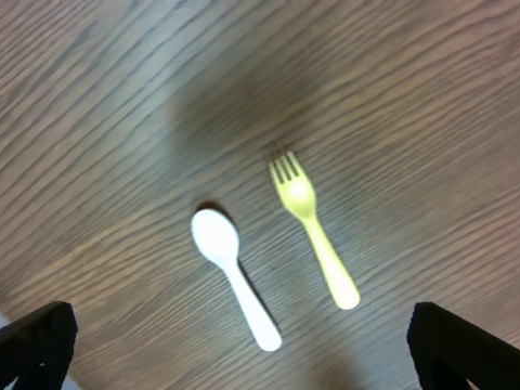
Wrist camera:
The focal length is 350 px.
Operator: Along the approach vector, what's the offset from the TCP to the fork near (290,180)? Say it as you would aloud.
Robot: one hundred seventy-seven millimetres
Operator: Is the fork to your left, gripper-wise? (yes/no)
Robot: no
